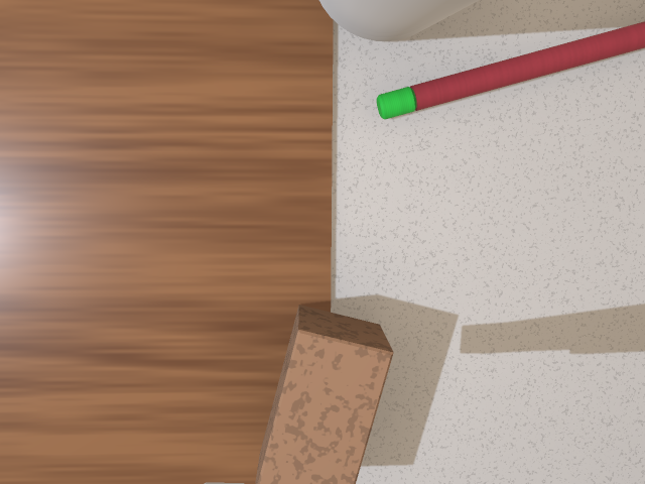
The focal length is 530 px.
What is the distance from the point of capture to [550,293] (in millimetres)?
207

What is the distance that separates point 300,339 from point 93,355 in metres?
0.09

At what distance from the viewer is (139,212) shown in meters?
0.19

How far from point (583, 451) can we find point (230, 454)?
144 mm

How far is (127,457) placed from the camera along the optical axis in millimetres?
207

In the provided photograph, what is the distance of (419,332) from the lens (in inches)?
8.15

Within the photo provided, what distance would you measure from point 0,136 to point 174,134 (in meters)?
0.06

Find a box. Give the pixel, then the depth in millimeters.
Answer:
(325, 400), 172 millimeters

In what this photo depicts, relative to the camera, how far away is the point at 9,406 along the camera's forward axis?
202 millimetres

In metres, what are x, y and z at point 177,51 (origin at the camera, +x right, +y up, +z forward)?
(-0.052, 0.068, 0.187)

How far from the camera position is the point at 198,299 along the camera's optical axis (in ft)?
0.66

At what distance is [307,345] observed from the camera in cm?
16.9

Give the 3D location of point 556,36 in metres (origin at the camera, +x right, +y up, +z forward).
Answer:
(0.086, 0.075, 0.194)

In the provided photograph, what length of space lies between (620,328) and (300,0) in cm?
17.6

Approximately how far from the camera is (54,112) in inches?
7.41

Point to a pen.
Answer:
(543, 63)
